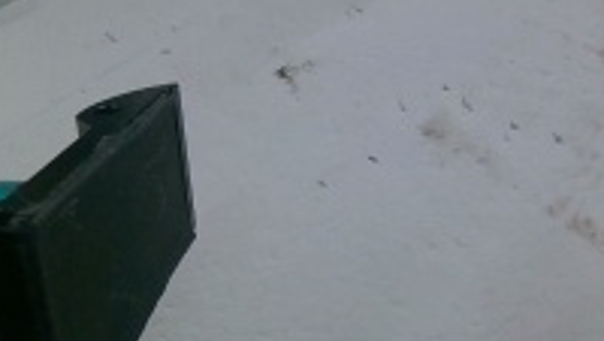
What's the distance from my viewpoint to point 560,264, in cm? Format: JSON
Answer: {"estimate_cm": 16.9}
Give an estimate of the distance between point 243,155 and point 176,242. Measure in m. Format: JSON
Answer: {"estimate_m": 0.088}
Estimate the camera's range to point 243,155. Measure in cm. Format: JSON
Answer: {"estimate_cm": 19.1}
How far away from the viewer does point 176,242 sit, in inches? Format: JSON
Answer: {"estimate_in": 4.1}
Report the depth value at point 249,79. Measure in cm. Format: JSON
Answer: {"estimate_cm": 20.8}
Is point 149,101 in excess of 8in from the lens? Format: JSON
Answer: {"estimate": false}
